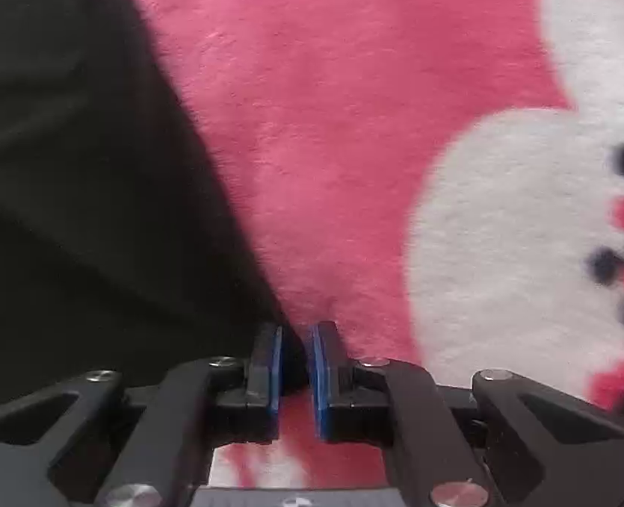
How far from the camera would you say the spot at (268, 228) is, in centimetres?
19.1
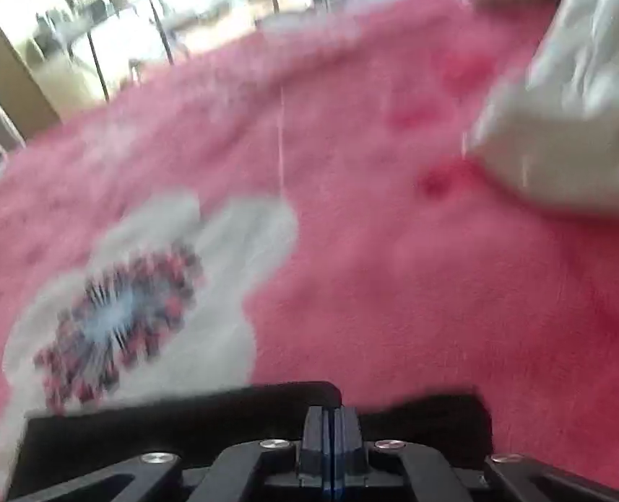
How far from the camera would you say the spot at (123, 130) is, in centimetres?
56.0
